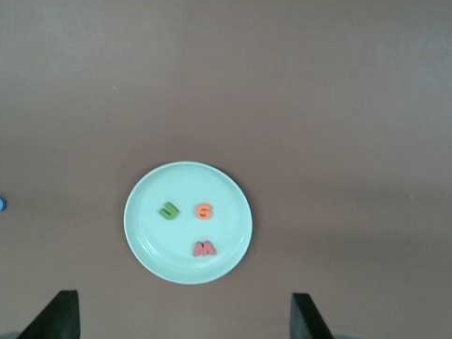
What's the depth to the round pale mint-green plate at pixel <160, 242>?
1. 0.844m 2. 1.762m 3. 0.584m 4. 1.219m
3. 0.584m

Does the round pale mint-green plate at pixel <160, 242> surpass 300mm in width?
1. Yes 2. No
2. No

